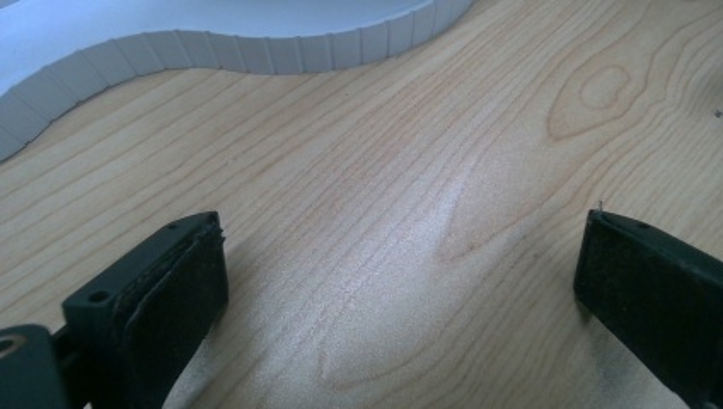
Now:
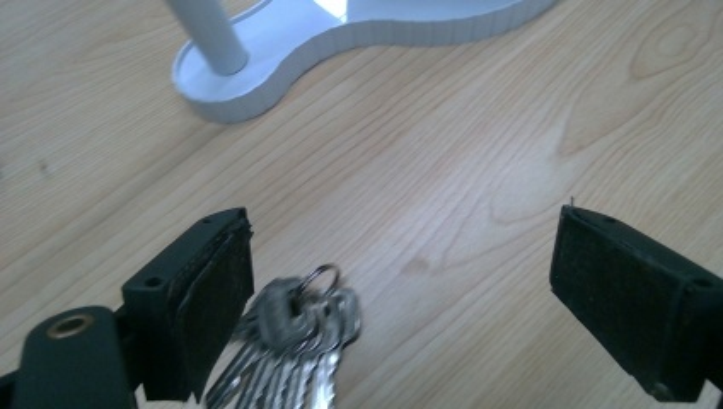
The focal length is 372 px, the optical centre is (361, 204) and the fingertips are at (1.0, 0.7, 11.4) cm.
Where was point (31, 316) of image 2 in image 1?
out of view
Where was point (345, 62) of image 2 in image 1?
[147, 90]
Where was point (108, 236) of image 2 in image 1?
out of view
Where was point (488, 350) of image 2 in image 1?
out of view
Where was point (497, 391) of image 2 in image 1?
out of view
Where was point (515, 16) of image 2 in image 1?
[394, 38]
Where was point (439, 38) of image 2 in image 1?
[284, 63]
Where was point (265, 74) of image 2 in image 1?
out of view
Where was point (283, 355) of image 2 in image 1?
out of view
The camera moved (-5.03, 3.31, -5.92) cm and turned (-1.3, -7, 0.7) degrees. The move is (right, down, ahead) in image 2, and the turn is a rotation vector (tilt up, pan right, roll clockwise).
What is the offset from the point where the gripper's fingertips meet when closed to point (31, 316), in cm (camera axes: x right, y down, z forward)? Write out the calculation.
Same point in image 1: out of view, so can't triangulate
Estimated depth: about 15.4 cm
Right of the camera: about -13.8 cm
Down from the camera: about 4.7 cm
From the fingertips = (right, down, depth) - fingertips = (-13.8, 4.7, 15.4) - (1.0, 0.7, 11.4) = (-14.8, 4.0, 4.0) cm
Is that point where the fingertips would close? no
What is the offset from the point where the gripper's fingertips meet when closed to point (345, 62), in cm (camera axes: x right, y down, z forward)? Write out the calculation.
Same point in image 1: (147, 90)
Lens distortion: small
Without the rotation = (147, 90) rotated by (1.3, 7, -0.7) degrees = (201, 90)
Parallax in x = 201 - 345 = -144 px
Pixels from centre = 201 - 361 = -160 px
Depth = (focal length * move right - pixels from centre * move ahead) / parallax = (372 * (-5.03) - (-160) * (-5.92)) / (-144) = (-1871.16 - 947.2) / (-144) = -2818.36 / (-144) = 19.6 cm
Right of the camera = (x - centre x) * depth / focal length = (345 - 361) * 19.6 / 372 = -0.8 cm
Down from the camera = (y - centre y) * depth / focal length = (62 - 204) * 19.6 / 372 = -7.5 cm
From the fingertips = (right, down, depth) - fingertips = (-0.8, -7.5, 19.6) - (1.0, 0.7, 11.4) = (-1.8, -8.2, 8.2) cm
Is that point where the fingertips would close? no
